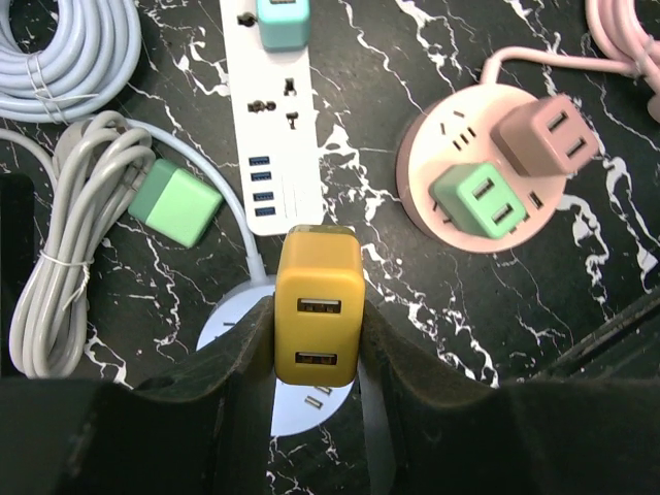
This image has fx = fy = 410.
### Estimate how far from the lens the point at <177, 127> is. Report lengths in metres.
0.268

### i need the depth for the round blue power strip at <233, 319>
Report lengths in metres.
0.113

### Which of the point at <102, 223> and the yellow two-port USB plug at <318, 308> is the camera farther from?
point at <102, 223>

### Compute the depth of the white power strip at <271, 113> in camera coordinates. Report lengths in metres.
0.243

